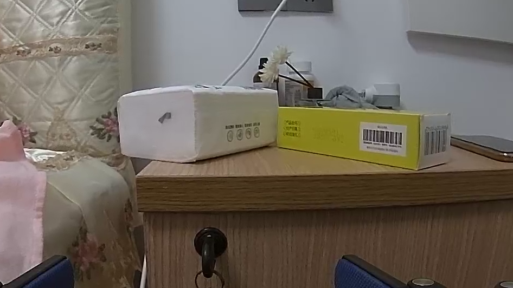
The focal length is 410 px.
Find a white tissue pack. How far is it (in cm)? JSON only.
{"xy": [194, 122], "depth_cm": 30.3}
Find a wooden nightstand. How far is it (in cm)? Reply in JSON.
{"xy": [472, 222], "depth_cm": 27.2}
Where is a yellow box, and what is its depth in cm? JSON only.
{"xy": [399, 139], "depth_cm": 27.2}
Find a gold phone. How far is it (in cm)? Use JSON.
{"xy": [499, 149], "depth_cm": 29.7}
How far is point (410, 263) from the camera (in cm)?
28.0
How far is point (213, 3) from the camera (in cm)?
68.7
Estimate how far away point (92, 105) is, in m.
0.591
